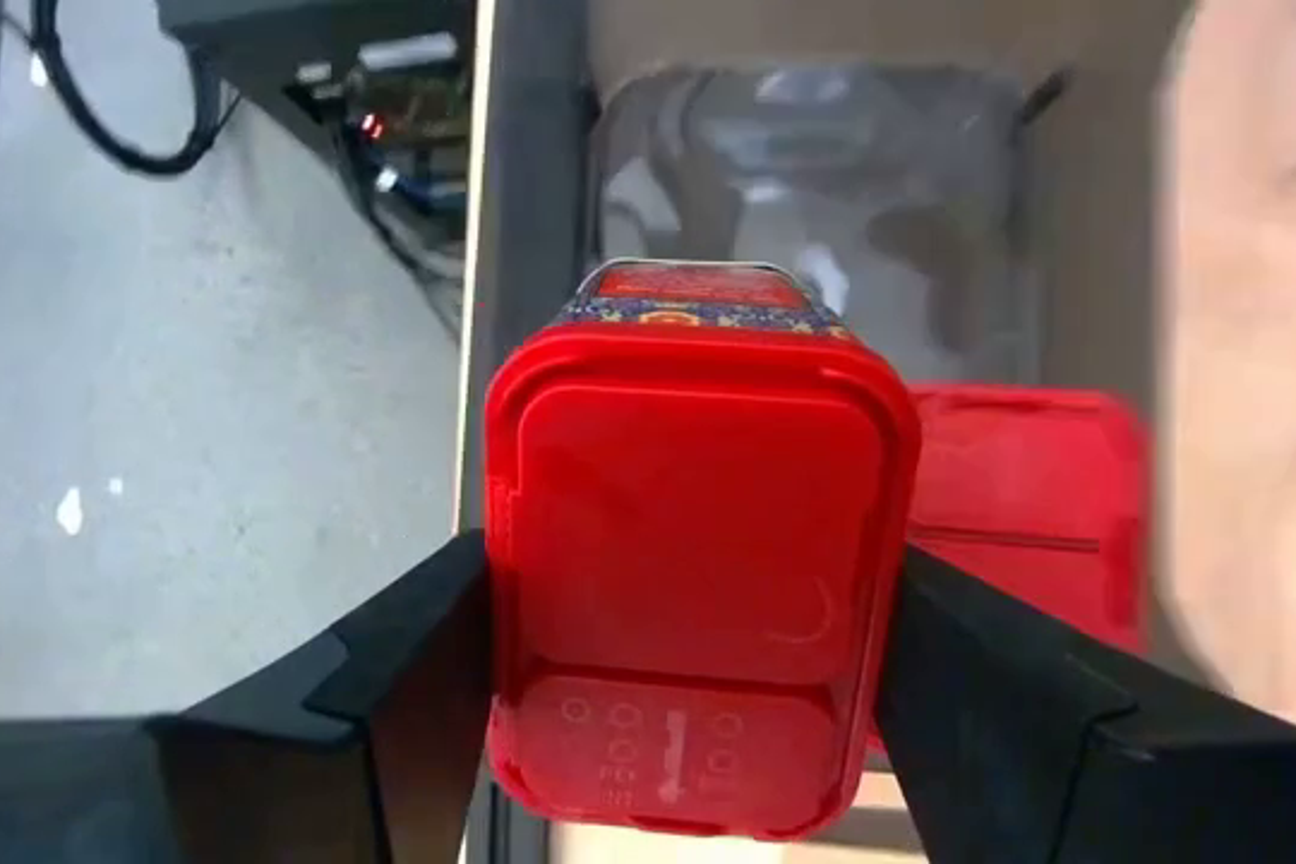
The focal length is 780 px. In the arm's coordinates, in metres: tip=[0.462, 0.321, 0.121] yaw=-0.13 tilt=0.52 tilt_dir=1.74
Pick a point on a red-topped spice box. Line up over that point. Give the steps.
Red-topped spice box: pixel (690, 589)
Spot straight below the gripper: (677, 575)
Offset right in the picture ≈ 0.003 m
Offset up in the picture ≈ -0.002 m
Picture right, in the arm's axes = (cos(yaw), sin(yaw)) = (cos(-0.13), sin(-0.13)) = (0.992, -0.130)
Picture up, in the arm's axes = (-sin(yaw), cos(yaw)) = (0.130, 0.992)
Move = offset right * picture right + offset up * picture up = 0.003 * (0.992, -0.130) + (-0.002) * (0.130, 0.992) = (0.003, -0.002) m
Goal = tip + move = (0.462, 0.321) + (0.003, -0.002) = (0.465, 0.319) m
Distance to move = sqrt(0.003^2 + (-0.002)^2) = 0.004 m
Lined up to begin with (within 0.02 m)? 0.004 < 0.02, so yes
